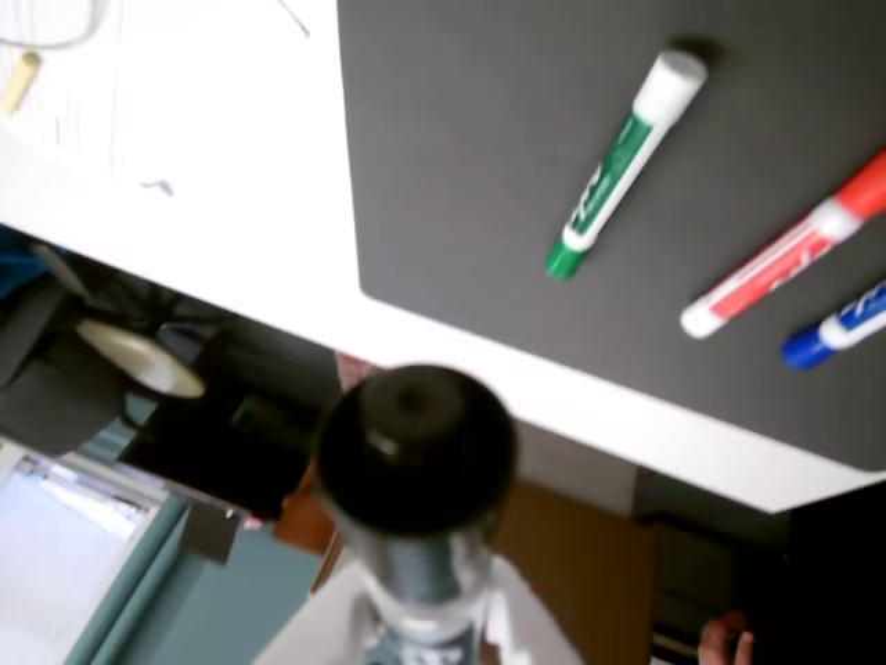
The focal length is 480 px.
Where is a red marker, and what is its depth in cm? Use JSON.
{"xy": [841, 214], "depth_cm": 18.4}
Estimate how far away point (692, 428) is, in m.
0.372
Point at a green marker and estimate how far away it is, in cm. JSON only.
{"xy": [679, 72], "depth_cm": 16.3}
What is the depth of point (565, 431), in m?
0.458
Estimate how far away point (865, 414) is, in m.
0.289
